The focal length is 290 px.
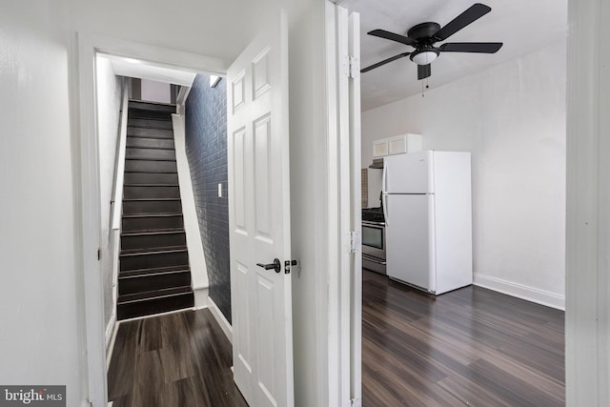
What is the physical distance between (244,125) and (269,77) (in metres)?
0.38

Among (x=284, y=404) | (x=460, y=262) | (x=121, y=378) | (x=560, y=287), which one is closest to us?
(x=284, y=404)

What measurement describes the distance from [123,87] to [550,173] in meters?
5.86

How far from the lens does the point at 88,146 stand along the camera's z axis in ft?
5.24

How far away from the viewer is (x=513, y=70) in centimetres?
341

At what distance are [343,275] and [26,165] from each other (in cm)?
125

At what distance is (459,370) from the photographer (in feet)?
6.97

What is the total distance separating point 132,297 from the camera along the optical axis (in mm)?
3164

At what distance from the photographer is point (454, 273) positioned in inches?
147

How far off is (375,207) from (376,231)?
3.57ft

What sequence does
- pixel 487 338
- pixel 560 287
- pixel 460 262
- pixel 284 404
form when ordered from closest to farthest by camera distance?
1. pixel 284 404
2. pixel 487 338
3. pixel 560 287
4. pixel 460 262

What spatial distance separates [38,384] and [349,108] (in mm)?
1585

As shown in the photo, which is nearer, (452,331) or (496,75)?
(452,331)

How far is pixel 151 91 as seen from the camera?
668 cm

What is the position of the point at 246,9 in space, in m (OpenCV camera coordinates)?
(-0.41, -1.38, 2.04)

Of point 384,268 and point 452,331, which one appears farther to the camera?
point 384,268

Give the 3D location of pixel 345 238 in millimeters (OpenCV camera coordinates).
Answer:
(191, 167, 1364)

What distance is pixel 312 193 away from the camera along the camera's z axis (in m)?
1.40

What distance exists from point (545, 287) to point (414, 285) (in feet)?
4.55

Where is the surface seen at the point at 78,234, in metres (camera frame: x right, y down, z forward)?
(-1.25, 0.17, 1.60)

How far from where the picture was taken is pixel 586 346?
57cm

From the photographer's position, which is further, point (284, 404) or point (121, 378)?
point (121, 378)

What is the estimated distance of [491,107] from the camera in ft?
12.0
